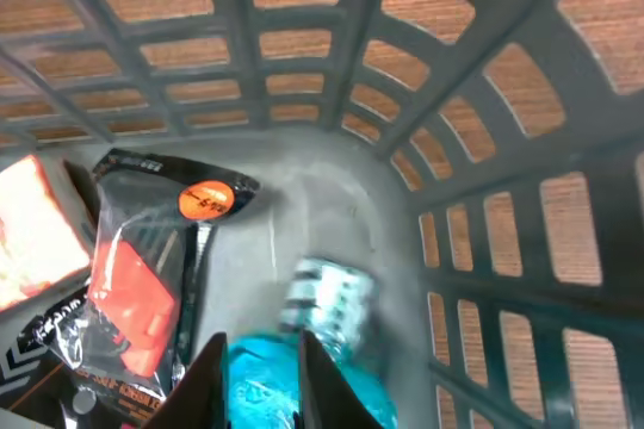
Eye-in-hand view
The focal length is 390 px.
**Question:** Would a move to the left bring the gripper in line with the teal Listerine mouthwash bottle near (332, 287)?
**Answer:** Nope

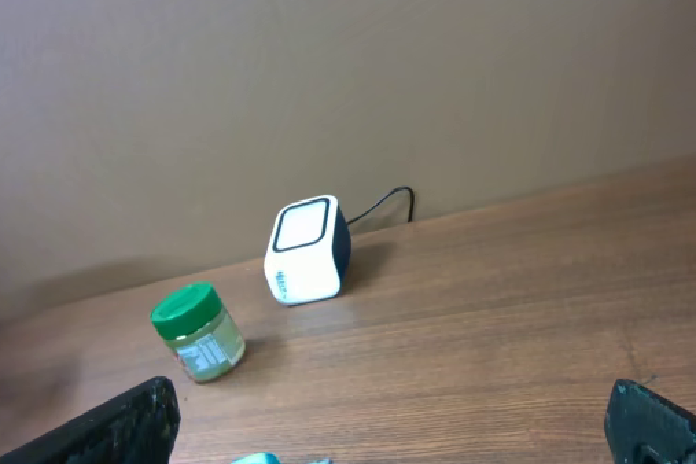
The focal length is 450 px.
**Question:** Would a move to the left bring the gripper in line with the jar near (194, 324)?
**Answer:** Yep

